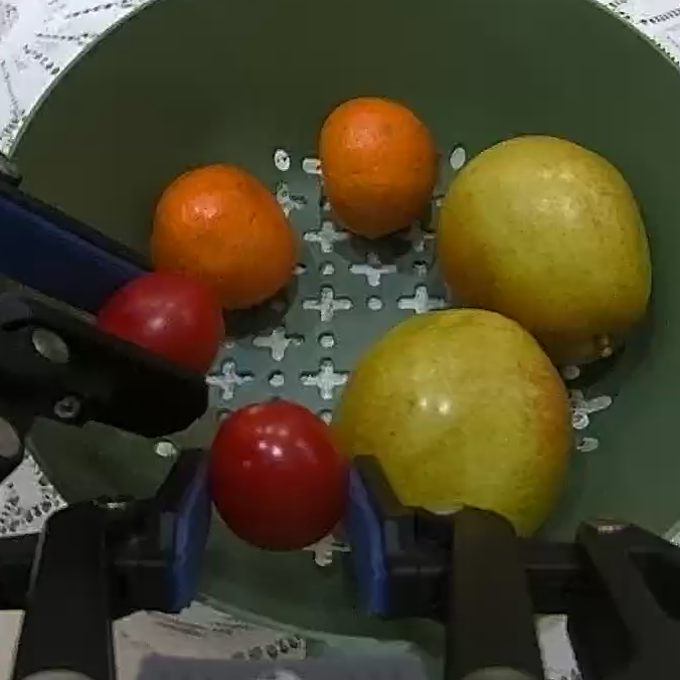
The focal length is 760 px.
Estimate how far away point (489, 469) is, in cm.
16.5
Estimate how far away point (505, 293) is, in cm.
19.7
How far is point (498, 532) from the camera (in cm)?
9.5
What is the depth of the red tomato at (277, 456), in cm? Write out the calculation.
True size: about 2.9 cm
Edges: (277, 399), (277, 549)
Size in pixels = 549 - 399 = 150 px
Depth = focal length * true size / size in pixels = 760 * 2.9 / 150 = 14.7 cm
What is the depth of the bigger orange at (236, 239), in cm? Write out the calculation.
True size: about 4.6 cm
Edges: (160, 196), (292, 271)
Size in pixels = sqrt((292 - 160)^2 + (271 - 196)^2) = 152 px
Depth = focal length * true size / size in pixels = 760 * 4.6 / 152 = 23.0 cm
